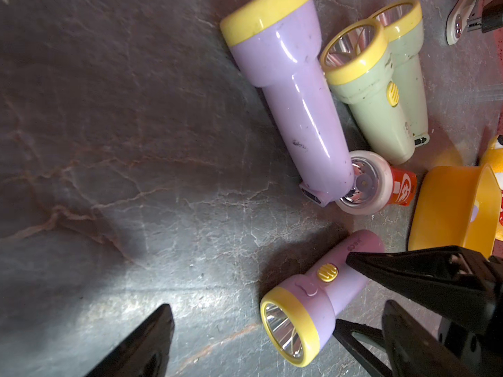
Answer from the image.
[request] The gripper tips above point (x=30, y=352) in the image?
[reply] yes
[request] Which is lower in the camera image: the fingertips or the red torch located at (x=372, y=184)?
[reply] the fingertips
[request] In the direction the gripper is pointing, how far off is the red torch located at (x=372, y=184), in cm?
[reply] 9.0 cm
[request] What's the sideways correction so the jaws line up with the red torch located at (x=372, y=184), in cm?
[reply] 7.0 cm to the right
